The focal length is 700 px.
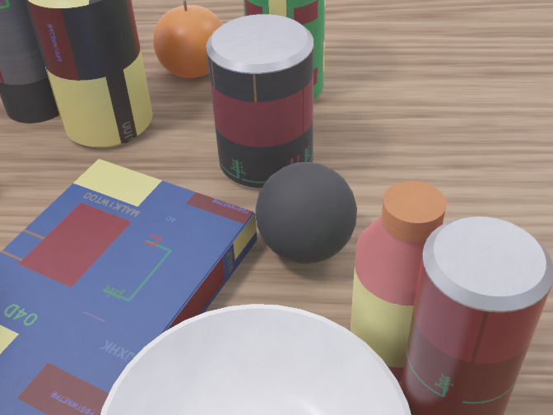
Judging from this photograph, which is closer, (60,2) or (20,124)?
(60,2)

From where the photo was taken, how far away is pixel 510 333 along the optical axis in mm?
290

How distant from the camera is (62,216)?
474mm

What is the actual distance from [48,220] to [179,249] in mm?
99

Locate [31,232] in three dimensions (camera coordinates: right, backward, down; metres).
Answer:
(-0.165, -0.464, 0.017)

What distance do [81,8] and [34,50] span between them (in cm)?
10.0

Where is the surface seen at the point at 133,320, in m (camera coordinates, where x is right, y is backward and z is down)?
(-0.084, -0.408, 0.067)

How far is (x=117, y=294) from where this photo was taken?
1.386ft

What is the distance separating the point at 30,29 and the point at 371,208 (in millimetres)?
303

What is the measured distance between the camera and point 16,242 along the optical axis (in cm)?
45.7

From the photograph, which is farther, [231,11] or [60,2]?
[231,11]

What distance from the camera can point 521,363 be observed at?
1.046ft

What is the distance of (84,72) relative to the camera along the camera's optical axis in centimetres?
51.4

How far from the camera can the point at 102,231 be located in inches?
18.19

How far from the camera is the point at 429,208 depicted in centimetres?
33.8

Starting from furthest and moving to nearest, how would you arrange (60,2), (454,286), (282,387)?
(60,2) → (282,387) → (454,286)

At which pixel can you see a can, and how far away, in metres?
[473, 316], 0.284 metres
